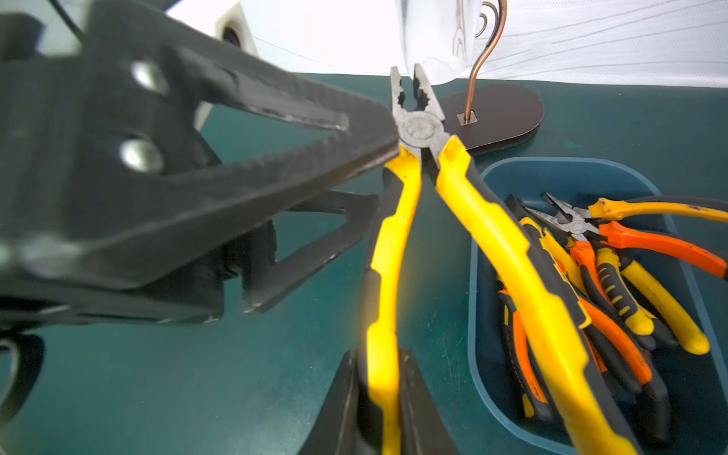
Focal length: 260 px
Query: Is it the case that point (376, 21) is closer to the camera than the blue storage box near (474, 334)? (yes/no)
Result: no
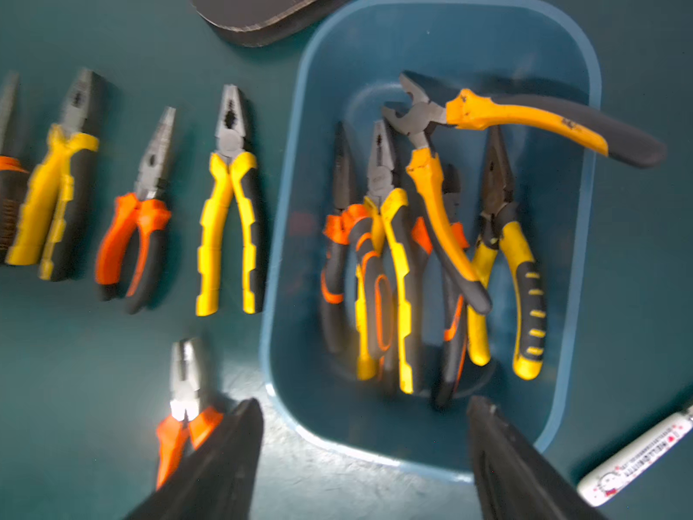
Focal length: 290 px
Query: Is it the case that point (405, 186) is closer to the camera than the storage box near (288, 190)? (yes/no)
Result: no
